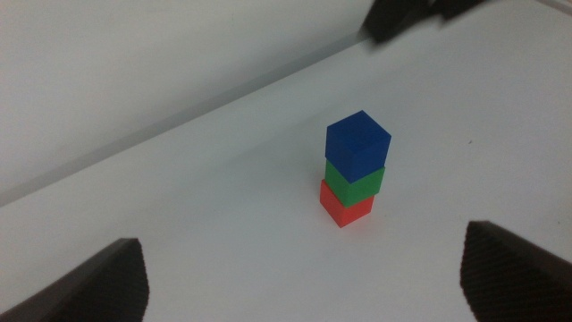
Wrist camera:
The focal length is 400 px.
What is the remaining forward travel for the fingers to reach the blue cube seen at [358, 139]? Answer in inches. Approx. 11.8 inches.
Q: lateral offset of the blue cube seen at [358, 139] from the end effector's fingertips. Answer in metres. Right 0.072 metres.
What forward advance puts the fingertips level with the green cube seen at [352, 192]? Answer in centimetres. Approx. 31.7 centimetres.
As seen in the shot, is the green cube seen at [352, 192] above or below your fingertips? Above.
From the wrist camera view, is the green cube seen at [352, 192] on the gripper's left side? No.
